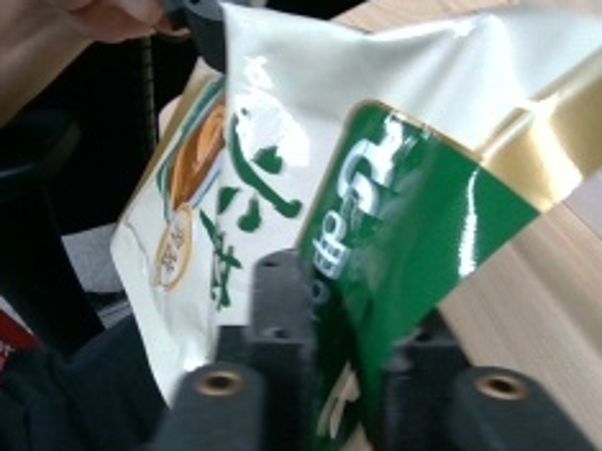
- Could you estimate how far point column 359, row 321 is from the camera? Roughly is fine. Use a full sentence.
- Relative to the camera, point column 359, row 321 sits at a depth of 9 cm.
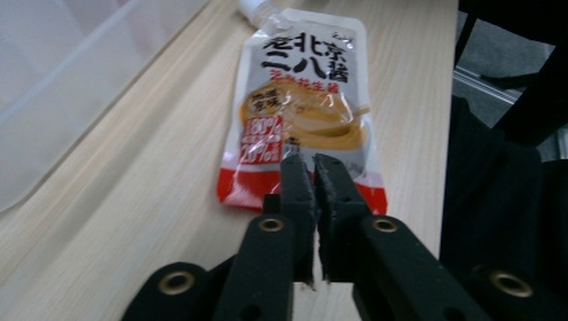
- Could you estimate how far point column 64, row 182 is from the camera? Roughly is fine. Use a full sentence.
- Relative to the camera, point column 64, row 182 sits at a depth of 14 cm.
